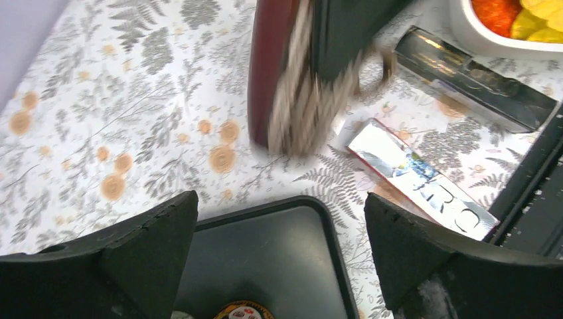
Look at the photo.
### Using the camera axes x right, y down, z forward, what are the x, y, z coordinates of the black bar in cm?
(22.5, -9.3, 33.1)

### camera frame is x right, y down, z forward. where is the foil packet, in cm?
(16.3, 1.9, 33.8)

